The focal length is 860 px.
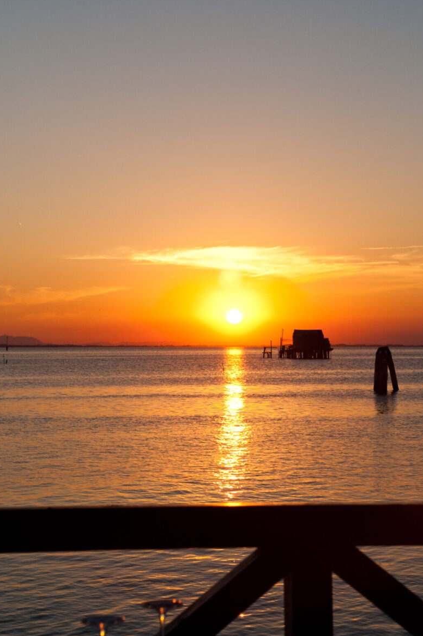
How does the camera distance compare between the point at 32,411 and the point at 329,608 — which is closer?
the point at 329,608

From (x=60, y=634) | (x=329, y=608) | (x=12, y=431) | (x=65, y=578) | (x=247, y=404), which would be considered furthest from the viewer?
(x=247, y=404)

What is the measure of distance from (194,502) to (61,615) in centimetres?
756

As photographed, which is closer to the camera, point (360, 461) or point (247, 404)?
point (360, 461)

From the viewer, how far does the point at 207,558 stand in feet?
38.6

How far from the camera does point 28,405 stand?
44.9 metres

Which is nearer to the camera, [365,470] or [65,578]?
[65,578]

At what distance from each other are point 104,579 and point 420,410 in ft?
113

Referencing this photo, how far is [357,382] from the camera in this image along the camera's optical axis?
252 feet

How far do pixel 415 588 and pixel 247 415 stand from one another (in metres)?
30.3

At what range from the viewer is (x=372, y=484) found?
1913cm

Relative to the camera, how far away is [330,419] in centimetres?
3779

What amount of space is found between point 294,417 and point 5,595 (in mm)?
29175

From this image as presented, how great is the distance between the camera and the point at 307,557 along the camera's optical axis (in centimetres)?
303

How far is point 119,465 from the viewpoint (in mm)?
21556

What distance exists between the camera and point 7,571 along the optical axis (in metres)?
11.1

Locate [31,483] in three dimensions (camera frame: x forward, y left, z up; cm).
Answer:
(1865, 385, -356)

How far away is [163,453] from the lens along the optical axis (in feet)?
80.5

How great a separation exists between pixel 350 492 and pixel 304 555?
15395mm

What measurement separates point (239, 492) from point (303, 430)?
1473cm

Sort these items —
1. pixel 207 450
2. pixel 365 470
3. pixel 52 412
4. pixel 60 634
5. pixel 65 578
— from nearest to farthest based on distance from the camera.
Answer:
pixel 60 634
pixel 65 578
pixel 365 470
pixel 207 450
pixel 52 412

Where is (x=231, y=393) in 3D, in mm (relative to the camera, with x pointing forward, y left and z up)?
(61810, -1475, -5431)

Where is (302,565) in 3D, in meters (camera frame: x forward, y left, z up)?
(3.03, -0.32, -0.87)
